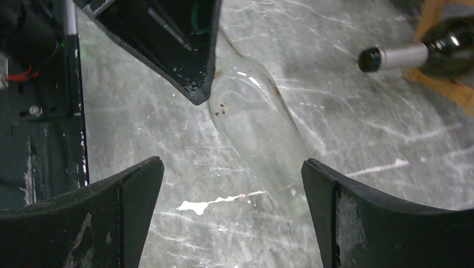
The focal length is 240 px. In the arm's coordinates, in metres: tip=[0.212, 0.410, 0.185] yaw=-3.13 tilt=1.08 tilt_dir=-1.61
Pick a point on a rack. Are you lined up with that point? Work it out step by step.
Rack: at (441, 89)
Where the gripper would land if it went straight down: (224, 174)
Offset right in the image ≈ 0.285 m
Offset up in the image ≈ 0.112 m
Image right, in the arm's axes = (cos(yaw), sin(yaw)) = (cos(-3.13), sin(-3.13)) = (-1.000, -0.012)
Image up, in the arm's axes = (-sin(yaw), cos(yaw)) = (0.012, -1.000)
Move = offset right × image right + offset up × image up = 0.285 × (-1.000, -0.012) + 0.112 × (0.012, -1.000) = (-0.284, -0.115) m
Target = tip + move = (0.212, 0.410) + (-0.284, -0.115) = (-0.072, 0.295) m
Length of the move = √((-0.284)² + (-0.115)²) = 0.306 m
Lined up (within 0.02 m)? 0.306 ≥ 0.02, so no
